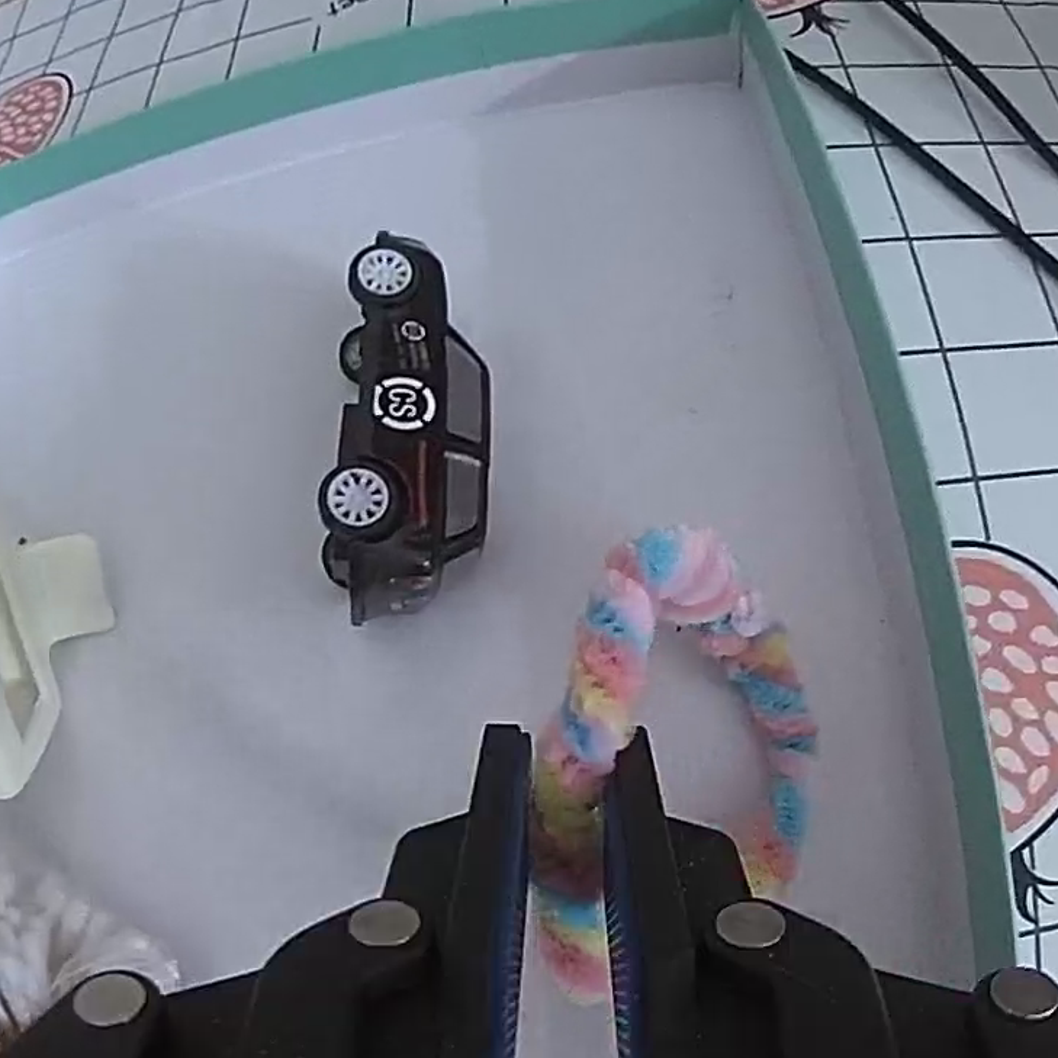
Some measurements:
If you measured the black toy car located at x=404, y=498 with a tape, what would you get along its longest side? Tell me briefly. 6.6 cm end to end.
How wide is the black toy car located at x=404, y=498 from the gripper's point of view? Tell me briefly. 2.5 cm wide.
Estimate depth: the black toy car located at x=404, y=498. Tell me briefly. It's about 13.7 cm away.
